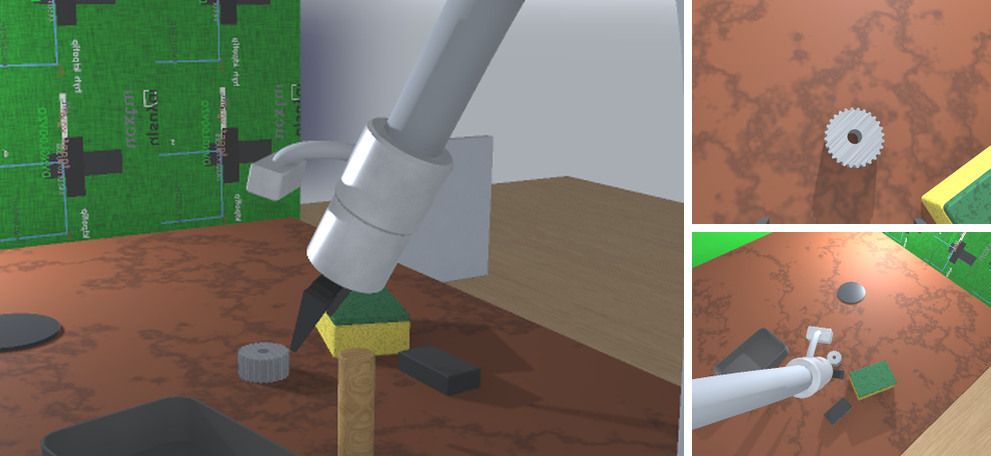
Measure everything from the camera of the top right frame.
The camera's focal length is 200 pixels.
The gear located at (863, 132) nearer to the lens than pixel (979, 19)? yes
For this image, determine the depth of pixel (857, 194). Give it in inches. 6.1
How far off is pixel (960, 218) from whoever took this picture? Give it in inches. 4.7
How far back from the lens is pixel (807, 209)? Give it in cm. 15.0
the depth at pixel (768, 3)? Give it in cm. 19.3
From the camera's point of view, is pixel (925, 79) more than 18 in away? no
